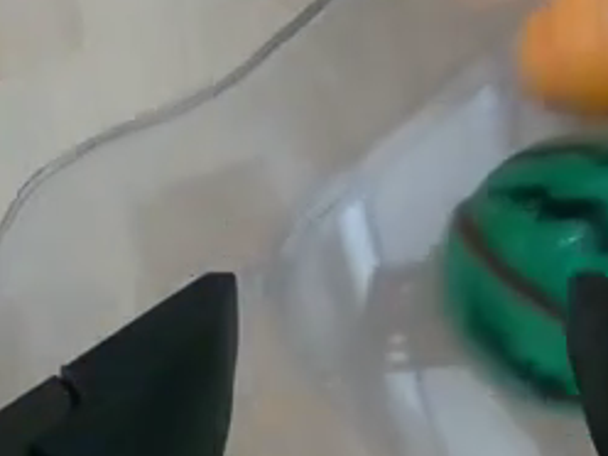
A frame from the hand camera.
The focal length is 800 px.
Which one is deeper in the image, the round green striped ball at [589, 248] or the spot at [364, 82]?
the spot at [364, 82]

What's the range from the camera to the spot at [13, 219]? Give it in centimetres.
25.8 centimetres

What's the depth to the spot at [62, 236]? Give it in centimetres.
25.2 centimetres

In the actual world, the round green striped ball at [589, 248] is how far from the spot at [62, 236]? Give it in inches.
6.3 inches

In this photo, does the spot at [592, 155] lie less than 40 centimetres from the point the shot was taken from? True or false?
true

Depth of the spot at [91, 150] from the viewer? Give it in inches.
9.8 inches

